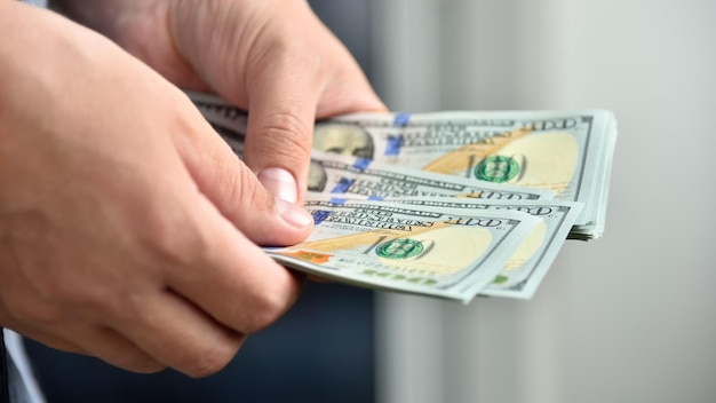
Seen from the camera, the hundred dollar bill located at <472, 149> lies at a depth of 41.9 centimetres.
